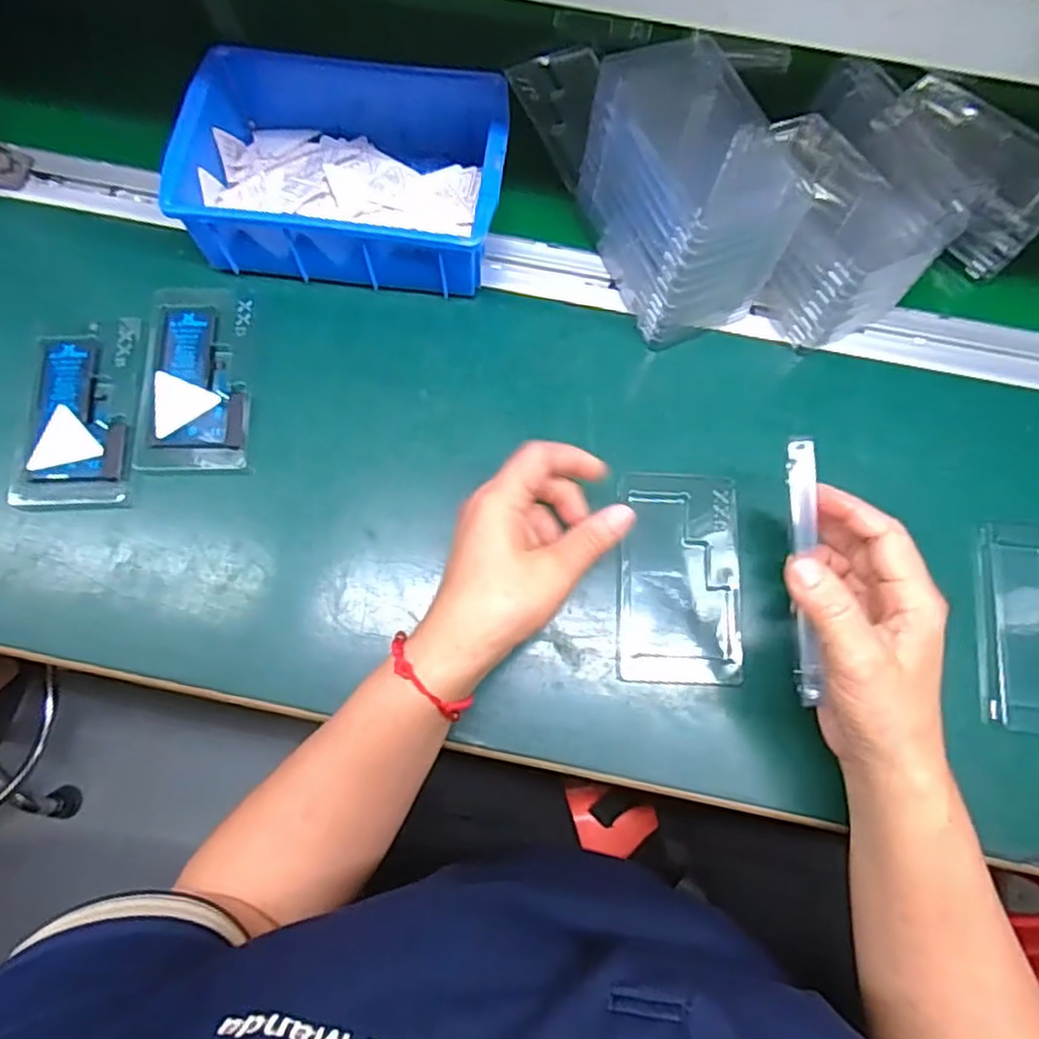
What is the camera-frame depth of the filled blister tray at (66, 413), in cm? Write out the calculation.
Opposite edges: (92, 322), (78, 507)
Actual size parallel to the image plane: about 12.0 cm
Size in pixels = sqrt((92 - 78)^2 + (507 - 322)^2) = 186 px
Focal length: about 700 px
Depth = focal length * actual size / size in pixels = 700 * 12.0 / 186 = 45.2 cm
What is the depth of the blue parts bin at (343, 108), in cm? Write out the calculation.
Opposite edges: (163, 154), (501, 190)
Actual size parallel to the image plane: about 22.5 cm
Size in pixels = sqrt((501 - 163)^2 + (190 - 154)^2) = 340 px
Depth = focal length * actual size / size in pixels = 700 * 22.5 / 340 = 46.3 cm
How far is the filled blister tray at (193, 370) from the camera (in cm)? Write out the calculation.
Opposite edges: (203, 289), (189, 473)
Actual size parallel to the image plane: about 12.0 cm
Size in pixels = sqrt((203 - 189)^2 + (473 - 289)^2) = 185 px
Depth = focal length * actual size / size in pixels = 700 * 12.0 / 185 = 45.4 cm
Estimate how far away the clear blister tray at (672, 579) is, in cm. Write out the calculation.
Opposite edges: (682, 475), (681, 686)
Actual size parallel to the image plane: about 13.0 cm
Size in pixels = sqrt((682 - 681)^2 + (686 - 475)^2) = 211 px
Depth = focal length * actual size / size in pixels = 700 * 13.0 / 211 = 43.1 cm
